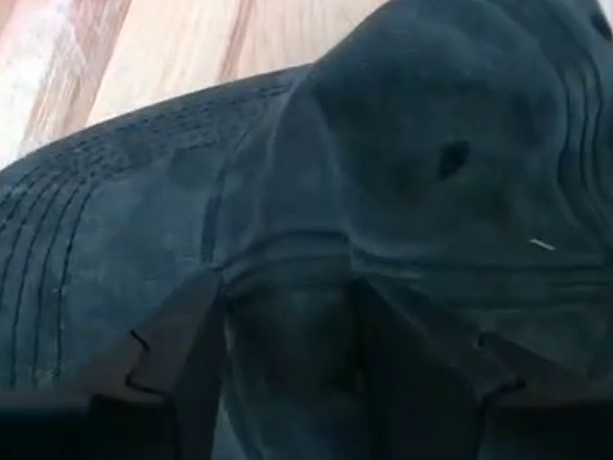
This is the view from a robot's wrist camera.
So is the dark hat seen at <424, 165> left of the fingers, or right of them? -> I'm going with right.
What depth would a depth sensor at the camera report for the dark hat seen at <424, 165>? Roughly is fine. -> Depth: 5 in.
